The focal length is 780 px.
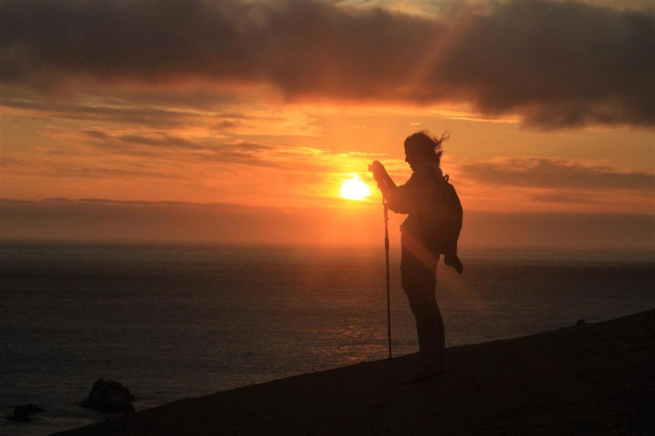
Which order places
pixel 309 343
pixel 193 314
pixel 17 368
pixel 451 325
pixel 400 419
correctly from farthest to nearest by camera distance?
1. pixel 193 314
2. pixel 451 325
3. pixel 309 343
4. pixel 17 368
5. pixel 400 419

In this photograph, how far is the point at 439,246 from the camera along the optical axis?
875 centimetres

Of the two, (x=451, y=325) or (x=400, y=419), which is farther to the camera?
(x=451, y=325)

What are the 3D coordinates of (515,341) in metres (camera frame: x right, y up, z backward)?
(2.67, -1.76, -11.02)

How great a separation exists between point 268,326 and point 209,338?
643 centimetres

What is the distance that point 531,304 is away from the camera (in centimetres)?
7569

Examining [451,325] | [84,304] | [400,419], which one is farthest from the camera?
[84,304]

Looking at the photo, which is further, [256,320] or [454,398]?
[256,320]

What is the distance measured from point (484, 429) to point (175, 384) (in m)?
23.4

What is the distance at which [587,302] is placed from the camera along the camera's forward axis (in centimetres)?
7888

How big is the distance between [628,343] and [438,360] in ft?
7.42

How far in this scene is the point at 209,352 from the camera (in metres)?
38.3

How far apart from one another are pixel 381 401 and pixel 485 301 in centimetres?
7054

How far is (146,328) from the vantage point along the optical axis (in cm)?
5172

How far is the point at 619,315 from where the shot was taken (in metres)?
58.1

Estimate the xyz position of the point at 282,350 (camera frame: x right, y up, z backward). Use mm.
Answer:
(-2233, -6536, -38281)

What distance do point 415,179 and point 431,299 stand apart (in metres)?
1.39

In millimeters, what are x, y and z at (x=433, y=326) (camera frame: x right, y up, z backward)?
(1217, -1243, -8898)

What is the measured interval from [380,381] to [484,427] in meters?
2.96

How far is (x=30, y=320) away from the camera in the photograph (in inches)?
2229

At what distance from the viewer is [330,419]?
27.5 feet

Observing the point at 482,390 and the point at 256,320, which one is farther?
the point at 256,320

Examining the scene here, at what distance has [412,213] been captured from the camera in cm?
888
